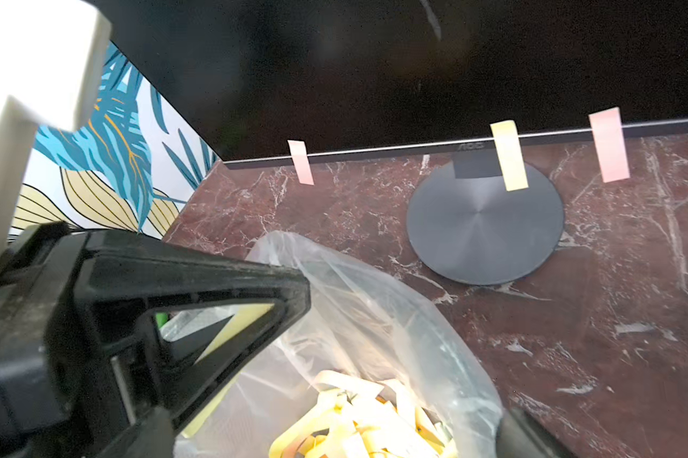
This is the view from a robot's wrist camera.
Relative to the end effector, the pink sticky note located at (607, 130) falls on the right.
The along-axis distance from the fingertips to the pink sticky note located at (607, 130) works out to 9.4 inches.
